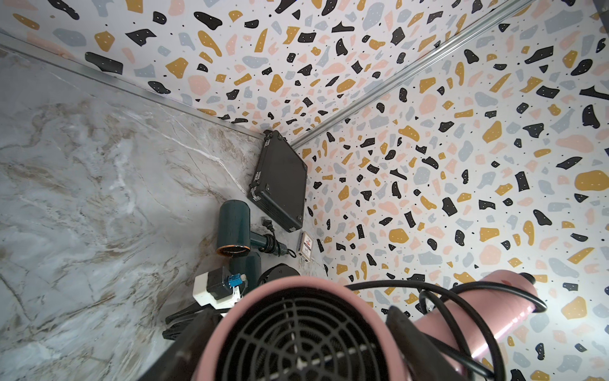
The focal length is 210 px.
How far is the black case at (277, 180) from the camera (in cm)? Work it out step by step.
Physical size ≈ 29.0 cm
Opposite edges: (274, 220), (282, 136)
Size in the image = √((282 − 274)² + (220 − 136)²) = 84 px
Distance = focal length × physical size / size in the image = 210 × 29.0 / 84 = 72.5 cm
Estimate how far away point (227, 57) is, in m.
0.481
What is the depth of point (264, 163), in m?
0.655
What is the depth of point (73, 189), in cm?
32.6
